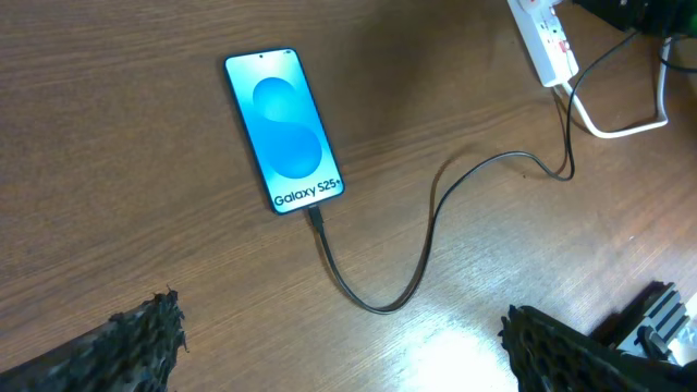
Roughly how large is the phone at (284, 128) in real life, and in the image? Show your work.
Physical span ~ 15.8 cm
Endpoints: (259, 53), (311, 205)
Span in pixels = sqrt((311 - 259)**2 + (205 - 53)**2) = 161 px
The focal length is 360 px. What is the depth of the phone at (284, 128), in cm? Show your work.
Depth = focal length * physical span / span in pixels = 360 * 15.8 / 161 = 35.3 cm
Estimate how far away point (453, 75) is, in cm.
45.0
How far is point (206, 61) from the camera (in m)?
0.334
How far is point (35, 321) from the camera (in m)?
0.255
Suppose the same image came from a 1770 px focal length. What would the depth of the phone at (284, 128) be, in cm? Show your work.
Depth = focal length * physical span / span in pixels = 1770 * 15.8 / 161 = 173.7 cm
